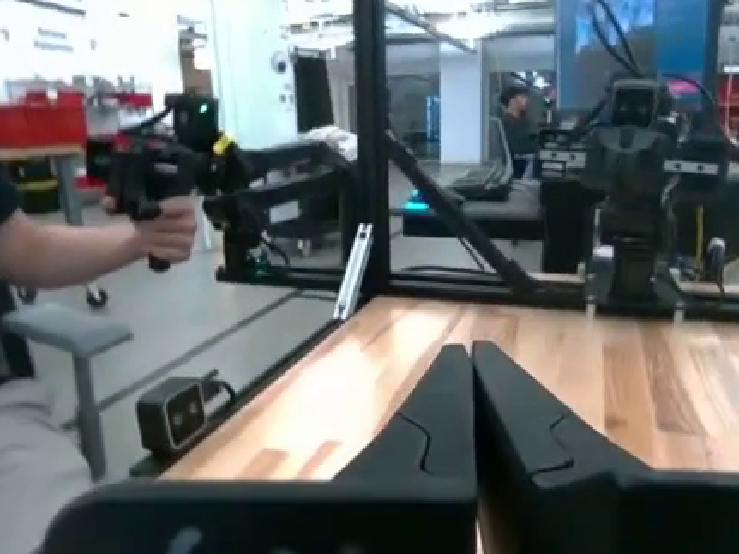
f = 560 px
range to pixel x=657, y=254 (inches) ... 26.8
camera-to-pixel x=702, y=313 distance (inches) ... 26.5
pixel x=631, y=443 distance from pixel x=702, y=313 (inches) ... 12.9
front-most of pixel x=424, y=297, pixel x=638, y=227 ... pixel x=638, y=227
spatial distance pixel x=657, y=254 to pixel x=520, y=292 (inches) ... 7.2
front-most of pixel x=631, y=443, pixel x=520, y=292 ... pixel x=631, y=443
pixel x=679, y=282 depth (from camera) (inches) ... 29.0
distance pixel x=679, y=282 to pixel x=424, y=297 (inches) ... 14.0
